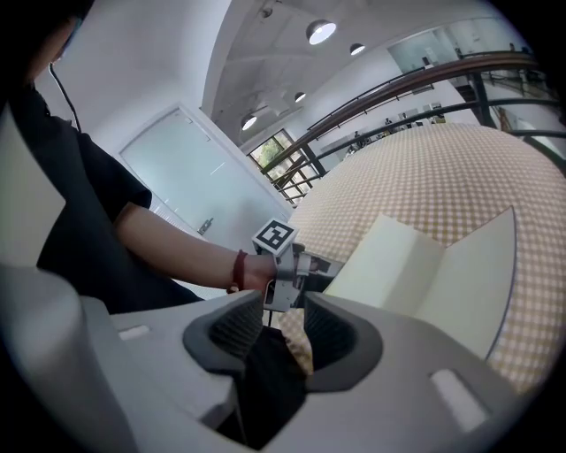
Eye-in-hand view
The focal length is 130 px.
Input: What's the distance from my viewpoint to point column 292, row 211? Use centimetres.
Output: approx. 201.6 cm
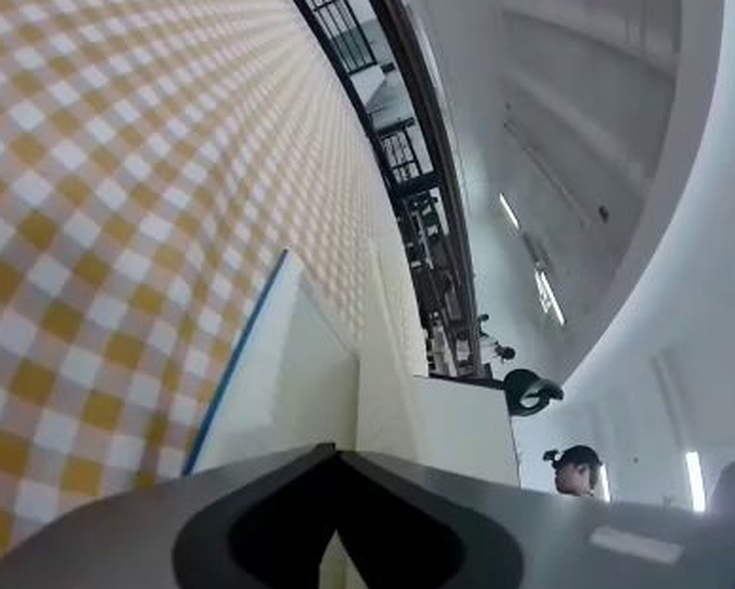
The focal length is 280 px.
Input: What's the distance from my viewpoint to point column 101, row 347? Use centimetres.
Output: approx. 6.7 cm
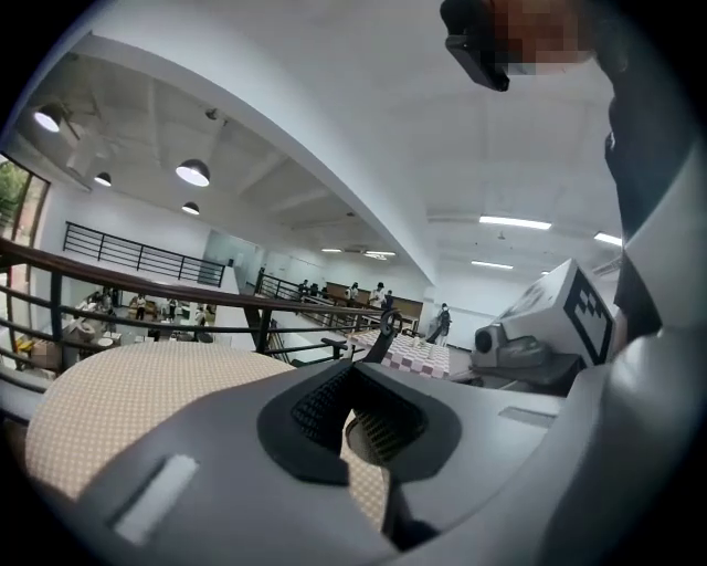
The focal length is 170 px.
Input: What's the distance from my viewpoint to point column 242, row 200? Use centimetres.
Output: approx. 555.0 cm
